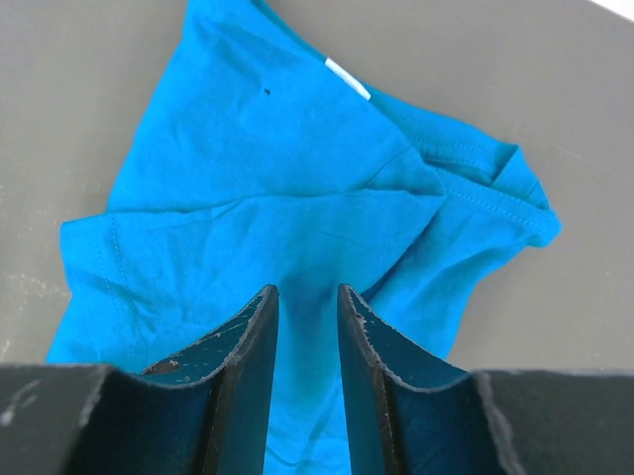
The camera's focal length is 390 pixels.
approach-axis distance from the fingertips to the fabric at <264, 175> - 0.060m
the fabric side-to-side offset from the fingertips - Left 0.021m
the white label approach depth from the jaw tips - 0.099m
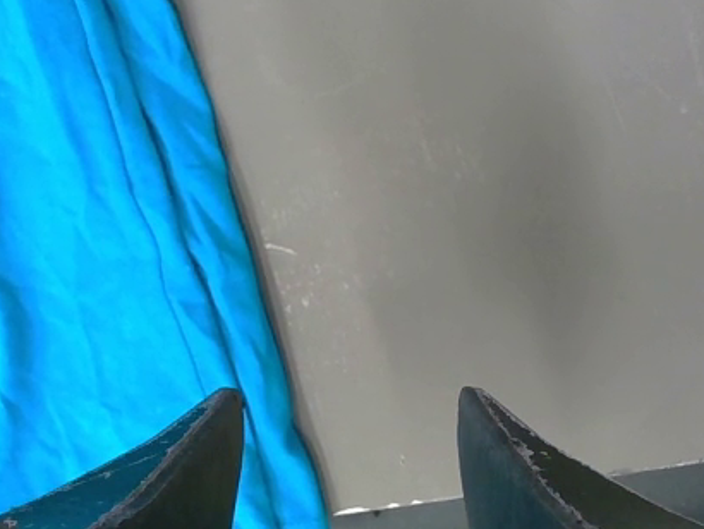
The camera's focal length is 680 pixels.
approach-axis distance from the fingertips to the fabric at <9, 60> - 0.122m
the fabric at <9, 60> side-to-side offset from the fingertips - Left 0.112m
